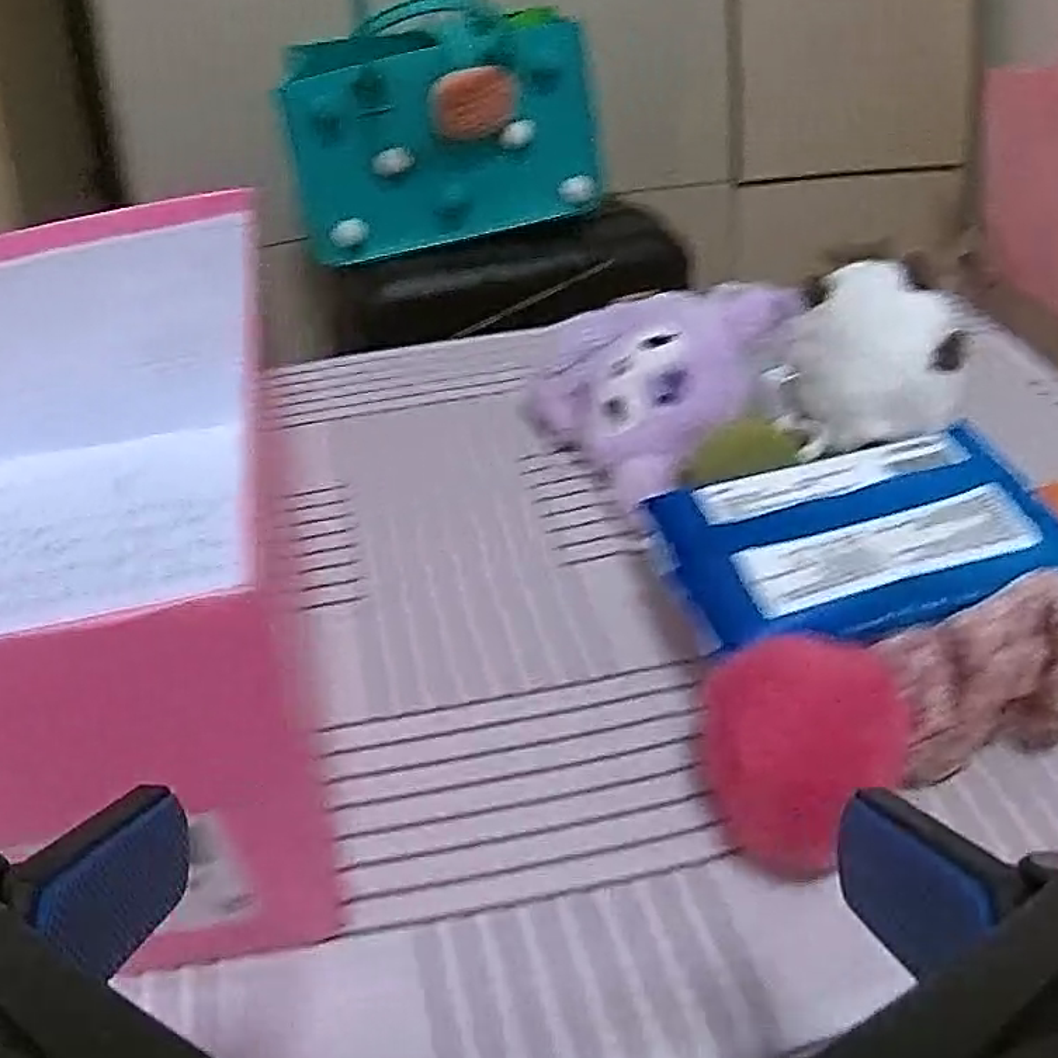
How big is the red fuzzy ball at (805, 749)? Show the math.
Physical size ≈ 6.1 cm
Edge pixels: (802, 876), (809, 636)
Size in pixels = √((809 − 802)² + (876 − 636)²) = 240 px
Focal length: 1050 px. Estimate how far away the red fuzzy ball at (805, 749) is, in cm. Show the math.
Distance from the camera = focal length × physical size ÷ size in pixels = 1050 × 6.1 ÷ 240 = 26.7 cm
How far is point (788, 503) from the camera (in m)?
0.33
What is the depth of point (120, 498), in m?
0.42
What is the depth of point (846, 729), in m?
0.24
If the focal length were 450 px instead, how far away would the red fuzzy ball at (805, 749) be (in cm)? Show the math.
Distance from the camera = focal length × physical size ÷ size in pixels = 450 × 6.1 ÷ 240 = 11.4 cm
